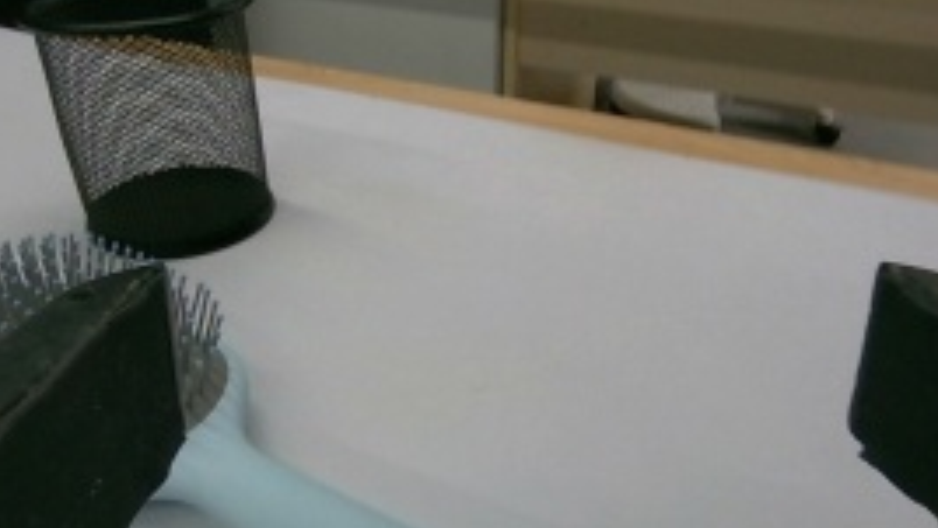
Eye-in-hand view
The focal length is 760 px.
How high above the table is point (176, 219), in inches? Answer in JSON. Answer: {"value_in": 0.7}
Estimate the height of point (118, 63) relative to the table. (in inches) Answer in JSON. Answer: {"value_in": 3.3}
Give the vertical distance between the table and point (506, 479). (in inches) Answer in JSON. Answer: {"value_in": 0.0}
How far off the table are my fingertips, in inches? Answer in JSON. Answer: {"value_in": 3.9}
